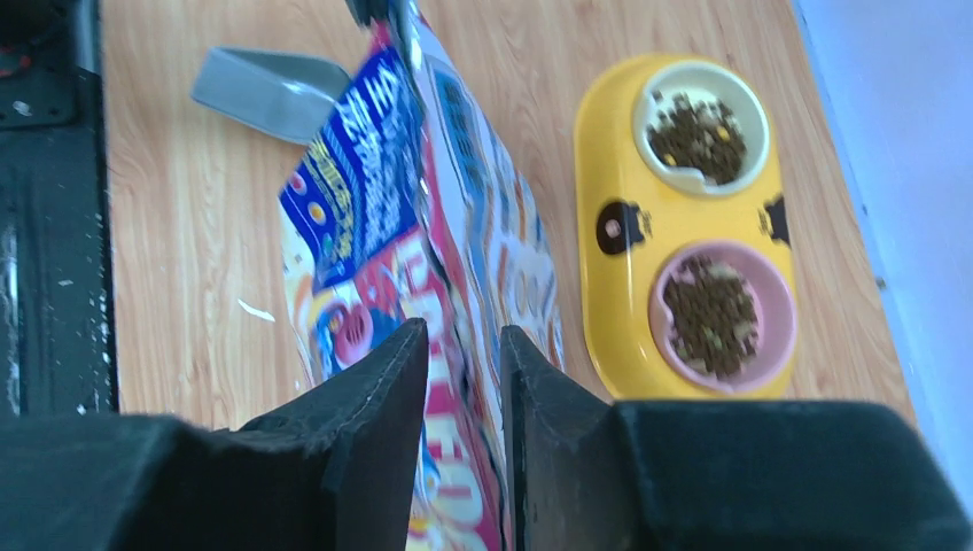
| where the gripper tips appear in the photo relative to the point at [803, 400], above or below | Above |
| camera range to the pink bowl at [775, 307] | 431 mm |
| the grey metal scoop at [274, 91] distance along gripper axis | 321 mm |
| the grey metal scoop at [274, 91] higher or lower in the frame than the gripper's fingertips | Higher |
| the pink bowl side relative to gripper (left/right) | Right |
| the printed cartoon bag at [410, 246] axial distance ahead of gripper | 51 mm |
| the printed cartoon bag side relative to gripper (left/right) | Left |
